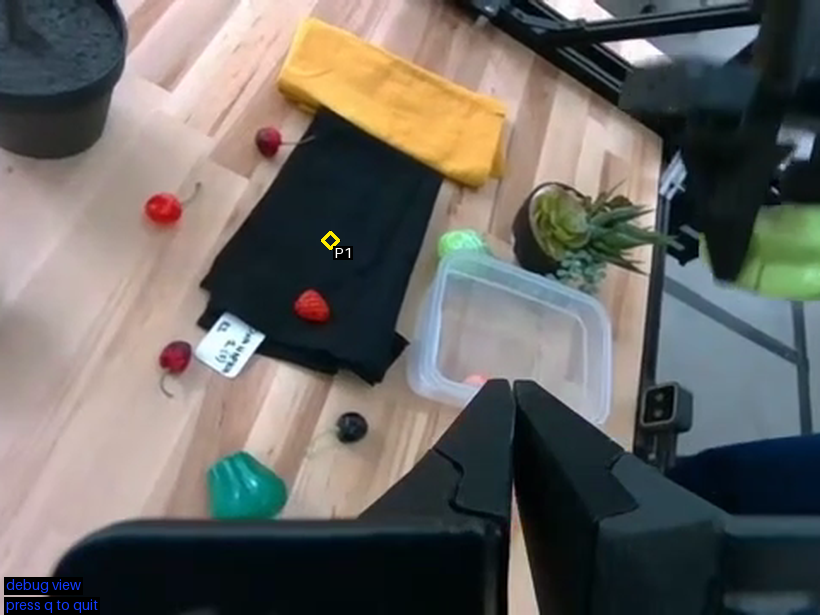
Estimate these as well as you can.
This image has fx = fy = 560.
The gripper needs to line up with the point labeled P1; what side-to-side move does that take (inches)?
5.4 inches left.
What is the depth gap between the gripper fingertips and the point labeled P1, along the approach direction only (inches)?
About 15.3 inches.
